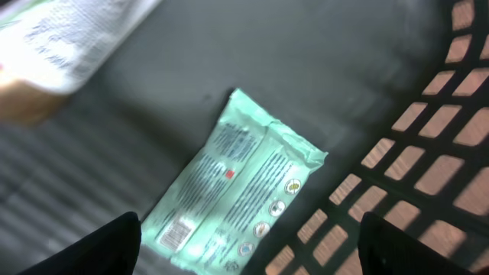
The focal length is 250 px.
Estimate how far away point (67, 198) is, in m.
0.17
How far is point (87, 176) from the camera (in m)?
0.18
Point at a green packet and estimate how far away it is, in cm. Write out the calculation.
Pixel: (228, 197)
Edge pixels: (188, 164), (273, 223)
Apparent size = sqrt((273 - 188)^2 + (223 - 164)^2) = 103 px
True size ≈ 7.7 cm
Distance from the camera = focal length * true size / apparent size = 250 * 7.7 / 103 = 18.7 cm
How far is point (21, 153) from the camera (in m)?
0.17
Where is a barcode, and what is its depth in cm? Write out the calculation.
Pixel: (176, 236)
Edge pixels: (167, 229), (184, 241)
Apparent size = sqrt((184 - 167)^2 + (241 - 229)^2) = 21 px
True size ≈ 1.5 cm
Distance from the camera = focal length * true size / apparent size = 250 * 1.5 / 21 = 17.9 cm
